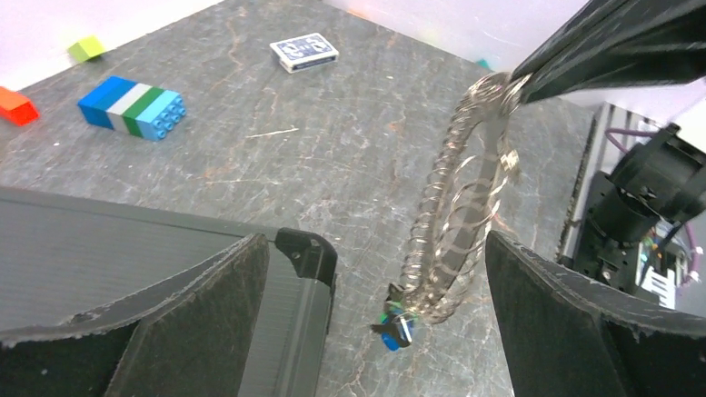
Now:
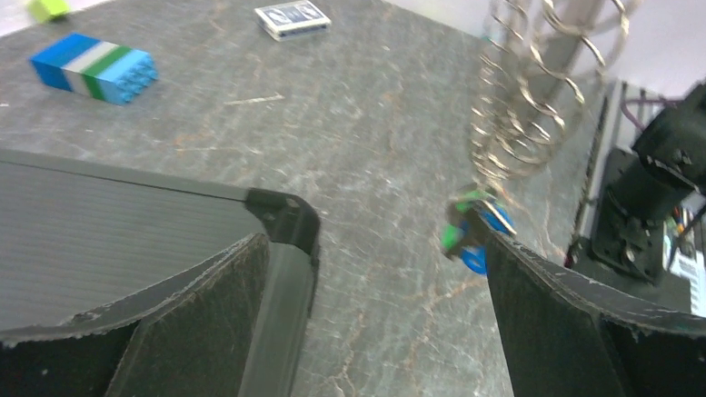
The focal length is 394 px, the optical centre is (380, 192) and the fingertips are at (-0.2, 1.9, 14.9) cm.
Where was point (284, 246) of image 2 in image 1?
[310, 281]
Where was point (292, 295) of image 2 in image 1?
[317, 321]
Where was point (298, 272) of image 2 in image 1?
[321, 301]
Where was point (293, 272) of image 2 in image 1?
[316, 301]
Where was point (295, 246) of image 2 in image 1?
[319, 280]
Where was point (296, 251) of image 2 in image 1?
[319, 284]
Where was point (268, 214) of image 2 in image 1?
[295, 253]
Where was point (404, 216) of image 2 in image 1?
[407, 241]
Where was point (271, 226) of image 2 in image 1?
[298, 264]
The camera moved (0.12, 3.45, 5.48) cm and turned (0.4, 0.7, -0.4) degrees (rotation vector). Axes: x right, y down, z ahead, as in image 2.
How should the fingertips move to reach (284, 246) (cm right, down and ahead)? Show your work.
In image 1: (310, 281)
Lens distortion: small
With the camera's turn undone = (310, 281) rotated by (-0.4, -0.7, 0.4) degrees = (304, 284)
Parallax in y = 284 − 246 = 38 px
Pixels from centre = 284 − 192 = 92 px
Depth = (focal length × move down − pixels from centre × move ahead) / parallax = (394 × 3.45 − 92 × 5.48) / 38 = (1359.3 − 504.16) / 38 = 855.14 / 38 = 22.5 cm
Right of the camera = (x − centre x) × depth / focal length = (284 − 380) × 22.5 / 394 = -5.5 cm
Down from the camera = (y − centre y) × depth / focal length = (246 − 192) × 22.5 / 394 = 3.1 cm
From the fingertips = (right, down, depth) − fingertips = (-5.5, 3.1, 22.5) − (-0.2, 1.9, 14.9) = (-5.3, 1.2, 7.6) cm
Between the fingers? no
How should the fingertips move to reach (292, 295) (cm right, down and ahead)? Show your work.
In image 1: (317, 321)
Lens distortion: small
With the camera's turn undone = (317, 321) rotated by (-0.4, -0.7, 0.4) degrees = (311, 324)
Parallax in y = 324 − 295 = 29 px
Pixels from centre = 324 − 192 = 132 px
Depth = (focal length × move down − pixels from centre × move ahead) / parallax = (394 × 3.45 − 132 × 5.48) / 29 = (1359.3 − 723.36) / 29 = 635.94 / 29 = 21.9 cm
Right of the camera = (x − centre x) × depth / focal length = (292 − 380) × 21.9 / 394 = -4.9 cm
Down from the camera = (y − centre y) × depth / focal length = (295 − 192) × 21.9 / 394 = 5.7 cm
From the fingertips = (right, down, depth) − fingertips = (-4.9, 5.7, 21.9) − (-0.2, 1.9, 14.9) = (-4.7, 3.8, 7.0) cm
Between the fingers? no
